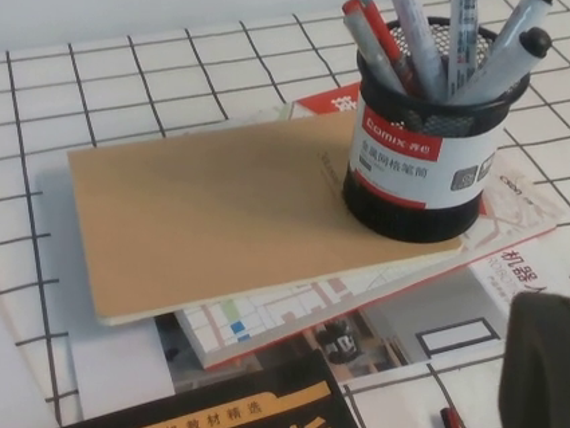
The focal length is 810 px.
[INFO] viewer distance to the holder at pixel <423, 163>: 44.9 cm
[INFO] 3D distance between the spot at <204, 240> and the holder at pixel <423, 163>: 13.8 cm
[INFO] depth of the spot at <130, 227>: 49.5 cm
[INFO] range to the spot at <204, 240>: 48.8 cm
[INFO] the spot at <133, 121> vs the spot at <337, 273> farther: The spot at <133, 121>
[INFO] the spot at <566, 372> depth estimate: 8.9 cm
